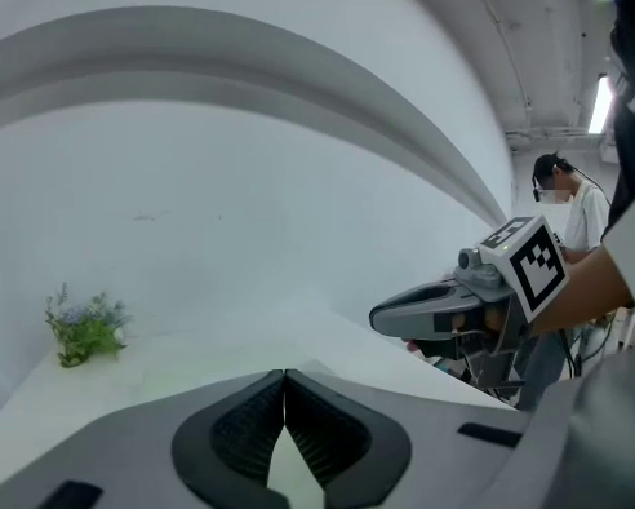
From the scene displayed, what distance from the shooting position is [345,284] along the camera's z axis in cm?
67.6

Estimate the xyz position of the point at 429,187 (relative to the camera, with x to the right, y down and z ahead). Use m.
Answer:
(0.585, -0.347, 0.963)

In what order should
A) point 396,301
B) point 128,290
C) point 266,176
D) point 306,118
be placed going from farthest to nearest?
1. point 306,118
2. point 266,176
3. point 128,290
4. point 396,301

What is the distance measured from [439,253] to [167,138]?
4.365 ft

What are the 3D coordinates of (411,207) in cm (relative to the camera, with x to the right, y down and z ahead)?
(42.6, -21.5, 86.5)

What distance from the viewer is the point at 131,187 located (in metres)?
0.30

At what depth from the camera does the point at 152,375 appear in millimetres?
235

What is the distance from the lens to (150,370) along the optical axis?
0.798 feet

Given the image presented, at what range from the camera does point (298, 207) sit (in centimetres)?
54.5

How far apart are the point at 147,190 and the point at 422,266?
1149mm

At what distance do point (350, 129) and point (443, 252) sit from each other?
922mm

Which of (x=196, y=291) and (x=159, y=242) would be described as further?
(x=196, y=291)

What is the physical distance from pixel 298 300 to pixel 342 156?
1.587 feet

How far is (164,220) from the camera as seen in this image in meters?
0.35

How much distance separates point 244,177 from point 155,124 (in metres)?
0.25

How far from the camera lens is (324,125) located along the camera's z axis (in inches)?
22.52

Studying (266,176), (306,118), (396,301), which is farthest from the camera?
(306,118)

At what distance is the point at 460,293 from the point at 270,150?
1.673ft

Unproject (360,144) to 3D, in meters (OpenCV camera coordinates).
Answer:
(0.163, -0.395, 0.665)

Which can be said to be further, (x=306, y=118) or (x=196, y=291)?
(x=306, y=118)

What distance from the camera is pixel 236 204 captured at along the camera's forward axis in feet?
1.46

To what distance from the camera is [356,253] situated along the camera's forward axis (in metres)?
0.69
